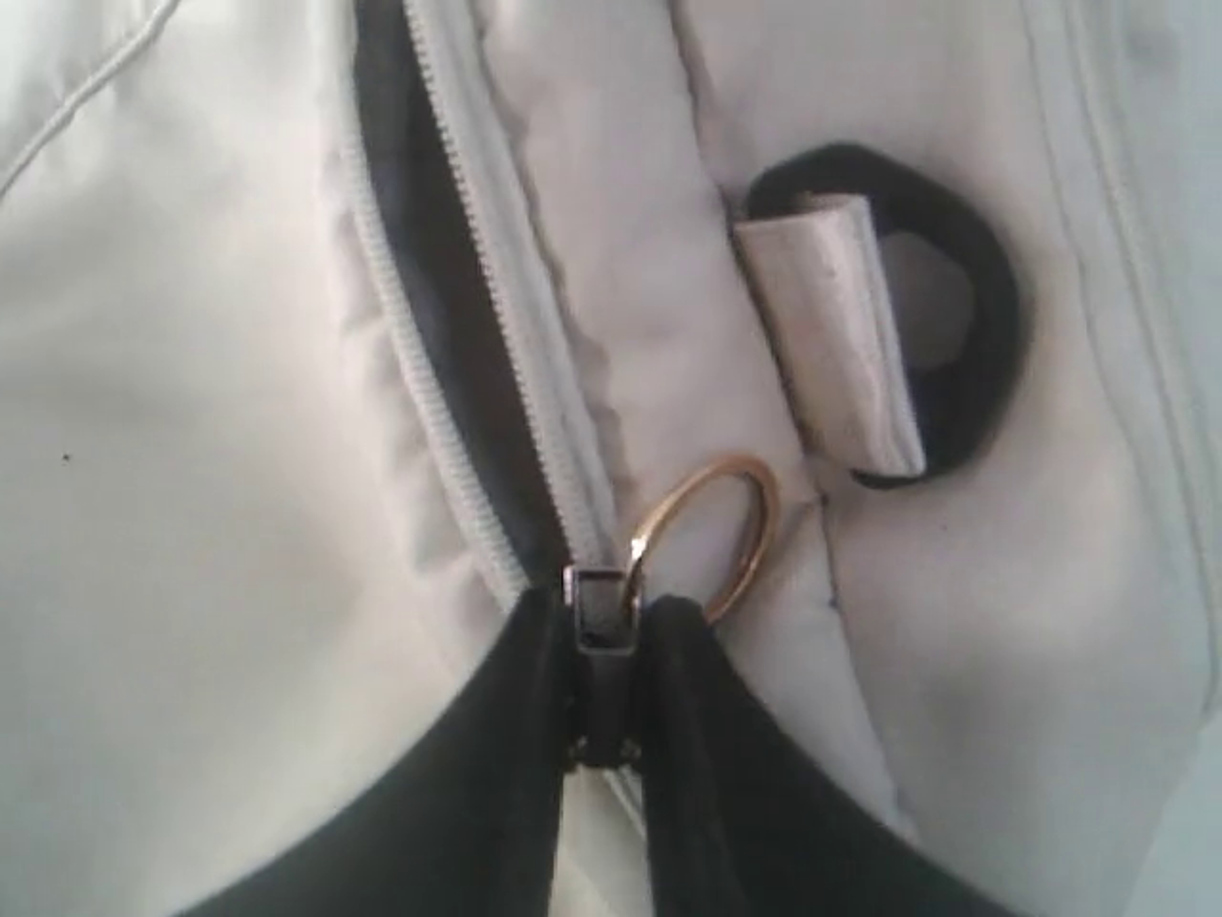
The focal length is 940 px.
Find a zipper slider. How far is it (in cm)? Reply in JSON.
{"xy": [600, 593], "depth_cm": 11.3}
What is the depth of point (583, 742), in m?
0.11
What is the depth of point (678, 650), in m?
0.10
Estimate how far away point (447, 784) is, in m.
0.07
